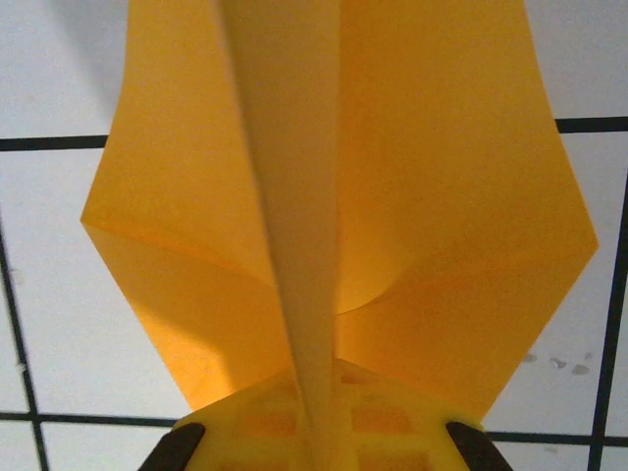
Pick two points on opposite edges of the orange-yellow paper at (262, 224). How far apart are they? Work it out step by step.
True span ≈ 15.4 cm
Edge pixels: (84, 224), (590, 224)
Span in pixels = 590 − 84 = 506 px
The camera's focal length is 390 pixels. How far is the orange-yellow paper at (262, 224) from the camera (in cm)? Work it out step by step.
Depth = focal length × true span / span in pixels = 390 × 15.4 / 506 = 11.9 cm
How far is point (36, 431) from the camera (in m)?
0.146
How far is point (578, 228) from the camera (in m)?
0.111
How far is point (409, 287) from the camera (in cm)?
11.7
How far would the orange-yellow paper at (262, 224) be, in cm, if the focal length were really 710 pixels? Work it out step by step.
Depth = focal length × true span / span in pixels = 710 × 15.4 / 506 = 21.6 cm
